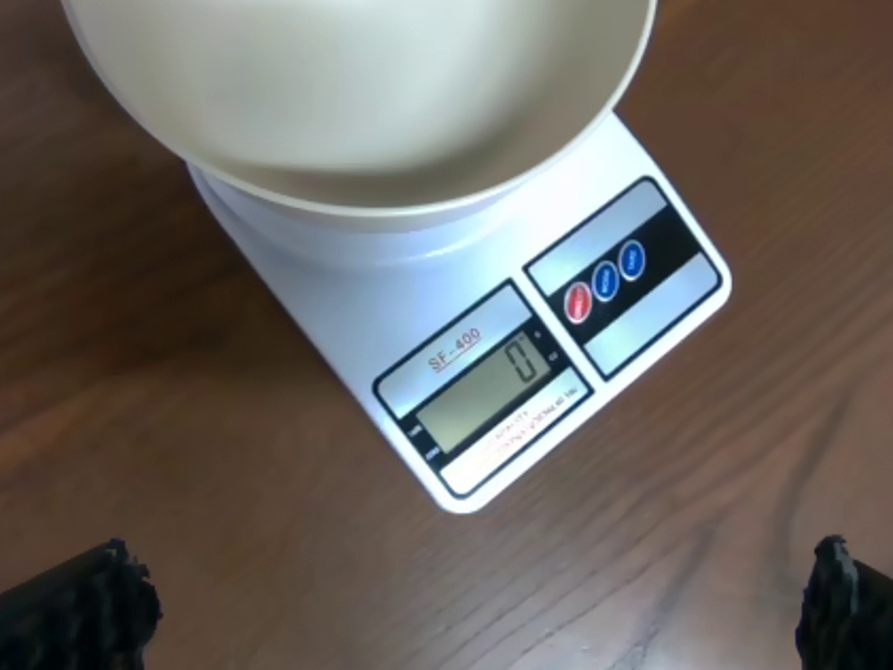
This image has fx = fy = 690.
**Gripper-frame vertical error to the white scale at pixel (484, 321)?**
3.3 centimeters down.

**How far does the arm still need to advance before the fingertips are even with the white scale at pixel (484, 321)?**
Roughly 16.9 centimeters.

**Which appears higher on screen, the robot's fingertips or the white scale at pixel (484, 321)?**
The white scale at pixel (484, 321).

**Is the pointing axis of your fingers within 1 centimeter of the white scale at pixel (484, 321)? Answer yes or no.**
No.

